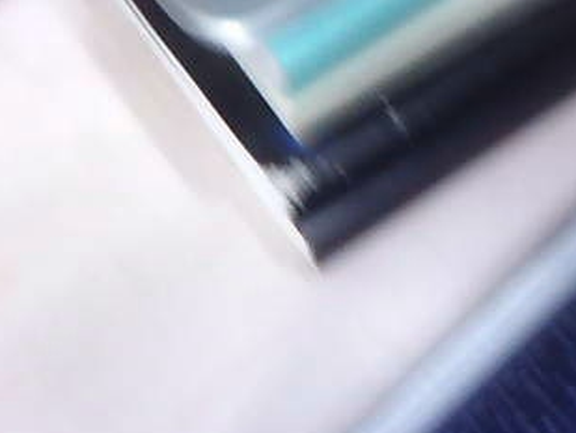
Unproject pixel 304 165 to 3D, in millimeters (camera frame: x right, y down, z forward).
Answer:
(7, -20, 334)

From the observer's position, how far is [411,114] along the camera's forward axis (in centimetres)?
34.2

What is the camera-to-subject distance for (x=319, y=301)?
0.36 m

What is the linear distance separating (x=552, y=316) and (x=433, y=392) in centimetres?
5.8

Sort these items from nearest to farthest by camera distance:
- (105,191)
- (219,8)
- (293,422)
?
(219,8) → (293,422) → (105,191)

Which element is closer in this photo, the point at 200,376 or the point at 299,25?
the point at 299,25

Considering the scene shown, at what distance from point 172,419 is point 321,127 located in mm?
132

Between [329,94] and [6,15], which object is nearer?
[329,94]

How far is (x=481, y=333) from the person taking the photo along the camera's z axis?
33.1 cm

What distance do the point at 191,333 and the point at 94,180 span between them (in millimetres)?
87

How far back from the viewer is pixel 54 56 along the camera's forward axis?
42.1 cm

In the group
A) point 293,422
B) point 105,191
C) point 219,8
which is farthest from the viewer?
point 105,191

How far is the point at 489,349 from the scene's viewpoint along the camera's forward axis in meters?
0.33

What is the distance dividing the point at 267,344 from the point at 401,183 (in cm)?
8.8

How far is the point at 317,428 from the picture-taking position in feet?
1.12

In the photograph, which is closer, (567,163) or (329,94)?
(329,94)

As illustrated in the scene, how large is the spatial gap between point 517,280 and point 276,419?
113 millimetres

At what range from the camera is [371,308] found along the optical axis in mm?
359

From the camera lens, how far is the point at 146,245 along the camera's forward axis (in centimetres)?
37.8

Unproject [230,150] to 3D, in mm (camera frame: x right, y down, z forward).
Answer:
(-27, -31, 390)

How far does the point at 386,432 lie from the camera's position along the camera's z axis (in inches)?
12.60

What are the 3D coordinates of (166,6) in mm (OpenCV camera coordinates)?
(-45, -78, 315)

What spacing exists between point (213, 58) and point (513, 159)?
14.3 cm
